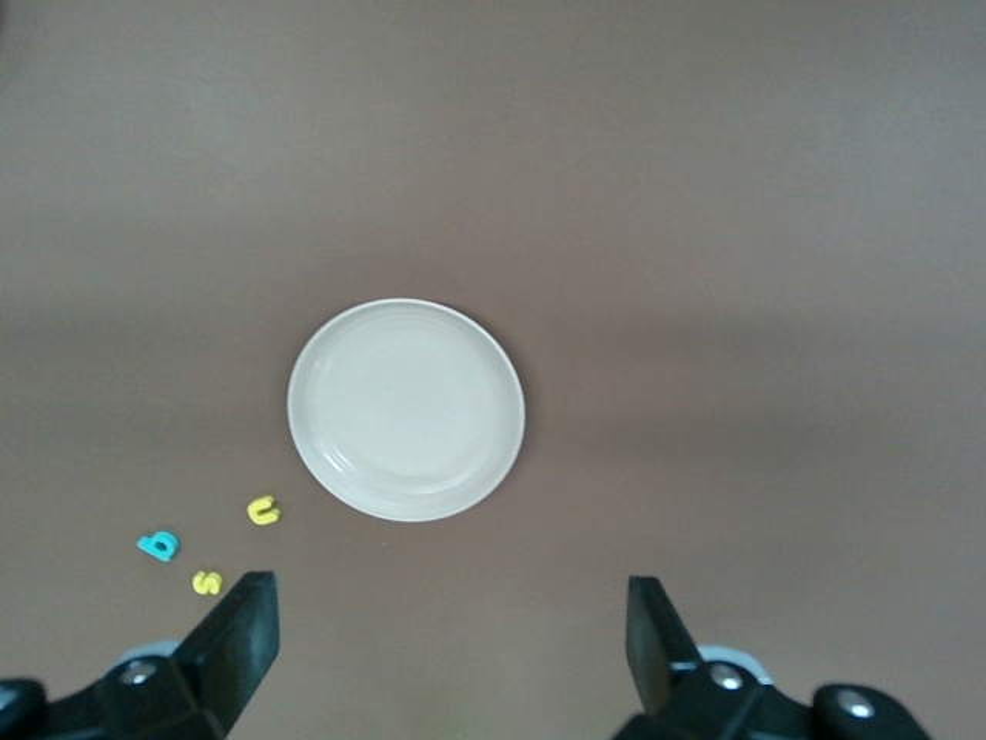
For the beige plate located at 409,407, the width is 19.9 centimeters.
